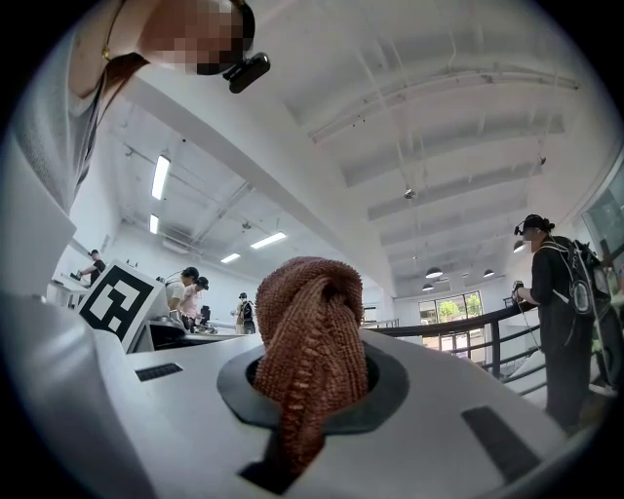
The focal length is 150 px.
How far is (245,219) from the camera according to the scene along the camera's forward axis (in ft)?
13.41

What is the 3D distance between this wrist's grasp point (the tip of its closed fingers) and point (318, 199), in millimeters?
1932

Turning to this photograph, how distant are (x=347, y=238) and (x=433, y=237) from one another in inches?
148.28

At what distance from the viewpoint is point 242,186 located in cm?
299.7

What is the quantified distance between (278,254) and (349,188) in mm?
4241

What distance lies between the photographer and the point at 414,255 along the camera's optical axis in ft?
17.50

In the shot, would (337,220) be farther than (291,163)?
Yes

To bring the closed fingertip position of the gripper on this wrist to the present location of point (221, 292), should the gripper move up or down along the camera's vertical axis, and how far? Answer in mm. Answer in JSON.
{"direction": "down", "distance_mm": 1875}

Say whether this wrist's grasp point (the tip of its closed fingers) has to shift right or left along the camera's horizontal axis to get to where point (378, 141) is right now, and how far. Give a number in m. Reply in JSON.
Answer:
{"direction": "right", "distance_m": 1.092}

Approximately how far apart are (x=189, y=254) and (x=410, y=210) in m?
8.29

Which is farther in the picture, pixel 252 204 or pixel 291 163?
pixel 252 204

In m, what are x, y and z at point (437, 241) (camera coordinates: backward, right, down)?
(-4.258, 4.239, -0.371)

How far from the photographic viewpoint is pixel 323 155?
2368mm

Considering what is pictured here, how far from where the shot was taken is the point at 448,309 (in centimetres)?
516.4

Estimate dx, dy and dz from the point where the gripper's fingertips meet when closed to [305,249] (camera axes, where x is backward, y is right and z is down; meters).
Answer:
(-5.698, -0.342, -0.127)

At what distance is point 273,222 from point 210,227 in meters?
2.33

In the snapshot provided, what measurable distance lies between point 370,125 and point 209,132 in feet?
7.26

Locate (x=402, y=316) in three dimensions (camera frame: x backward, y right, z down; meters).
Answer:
(-6.584, 4.475, 3.291)

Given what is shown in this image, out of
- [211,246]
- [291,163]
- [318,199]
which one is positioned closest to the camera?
[291,163]

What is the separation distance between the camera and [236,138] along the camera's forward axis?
0.95 meters

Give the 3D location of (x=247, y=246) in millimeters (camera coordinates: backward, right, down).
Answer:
(-5668, -2716, -235)

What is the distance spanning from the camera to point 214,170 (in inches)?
100.34

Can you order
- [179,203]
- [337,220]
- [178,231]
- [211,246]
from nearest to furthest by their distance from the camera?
1. [337,220]
2. [179,203]
3. [178,231]
4. [211,246]

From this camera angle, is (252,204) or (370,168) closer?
(370,168)

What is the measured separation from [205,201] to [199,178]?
0.82 meters

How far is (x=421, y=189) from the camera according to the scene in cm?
284.8

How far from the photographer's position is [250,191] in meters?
3.13
